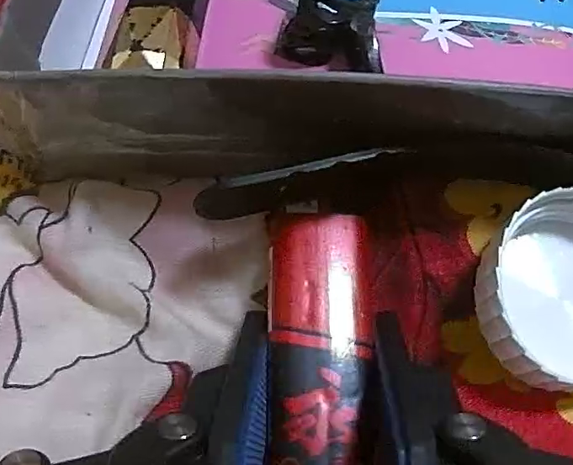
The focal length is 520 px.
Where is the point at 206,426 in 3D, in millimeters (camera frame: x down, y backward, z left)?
(33, -84, 14)

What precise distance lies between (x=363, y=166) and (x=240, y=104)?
3.0cm

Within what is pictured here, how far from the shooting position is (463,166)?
0.12m

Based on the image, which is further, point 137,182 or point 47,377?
point 137,182

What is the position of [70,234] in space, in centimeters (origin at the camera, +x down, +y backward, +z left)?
(0.1, -11.6, 5.2)

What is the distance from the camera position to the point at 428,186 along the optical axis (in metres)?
0.13

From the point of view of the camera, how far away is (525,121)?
105mm

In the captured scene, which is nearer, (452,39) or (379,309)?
(379,309)

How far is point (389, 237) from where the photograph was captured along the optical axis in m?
0.12

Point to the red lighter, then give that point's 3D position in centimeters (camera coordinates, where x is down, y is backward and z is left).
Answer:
(318, 356), at (2.6, -10.4, -0.6)

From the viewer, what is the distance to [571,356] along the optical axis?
0.11 metres

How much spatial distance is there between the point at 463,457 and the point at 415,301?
50mm

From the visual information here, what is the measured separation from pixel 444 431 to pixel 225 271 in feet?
0.20

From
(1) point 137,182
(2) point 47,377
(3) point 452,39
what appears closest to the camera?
(2) point 47,377

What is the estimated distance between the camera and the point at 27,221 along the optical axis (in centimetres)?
11.7

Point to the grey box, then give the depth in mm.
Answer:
[331,113], 104 mm

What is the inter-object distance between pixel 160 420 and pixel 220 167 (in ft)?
0.20

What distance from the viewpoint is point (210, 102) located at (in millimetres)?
101

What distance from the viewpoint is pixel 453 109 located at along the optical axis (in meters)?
0.10
